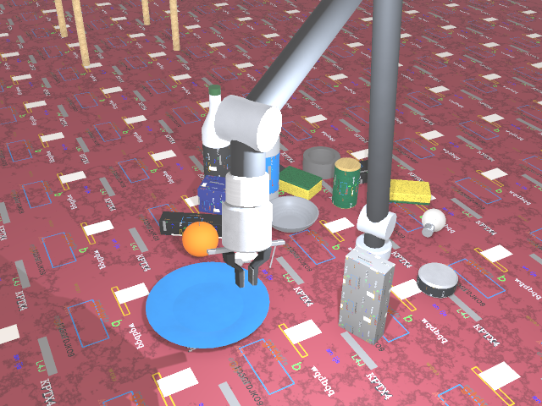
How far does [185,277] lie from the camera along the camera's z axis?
1322mm

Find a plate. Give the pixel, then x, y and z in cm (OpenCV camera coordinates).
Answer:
[206,306], at (-13.6, 21.8, 125.9)

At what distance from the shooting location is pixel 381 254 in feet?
4.487

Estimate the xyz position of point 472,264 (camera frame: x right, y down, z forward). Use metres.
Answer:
(0.468, 0.142, 1.390)

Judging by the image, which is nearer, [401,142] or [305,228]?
[305,228]

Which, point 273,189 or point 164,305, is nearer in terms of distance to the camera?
point 164,305

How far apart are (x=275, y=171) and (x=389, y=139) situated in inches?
16.11

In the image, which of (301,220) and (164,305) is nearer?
(164,305)

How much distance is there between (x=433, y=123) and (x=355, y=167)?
0.607m

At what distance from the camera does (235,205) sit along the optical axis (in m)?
0.824

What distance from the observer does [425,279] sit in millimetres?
1291

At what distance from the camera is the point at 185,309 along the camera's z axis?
1.250 meters

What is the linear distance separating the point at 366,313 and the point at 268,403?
25.3cm

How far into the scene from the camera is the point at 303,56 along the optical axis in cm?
83.2

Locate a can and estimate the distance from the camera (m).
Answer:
(345, 183), 1.520 m

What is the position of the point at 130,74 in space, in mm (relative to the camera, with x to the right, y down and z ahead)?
(-539, -497, 2306)

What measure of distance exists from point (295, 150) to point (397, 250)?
53.5cm

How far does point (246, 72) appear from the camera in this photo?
233.5cm

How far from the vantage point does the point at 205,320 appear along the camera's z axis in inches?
48.21
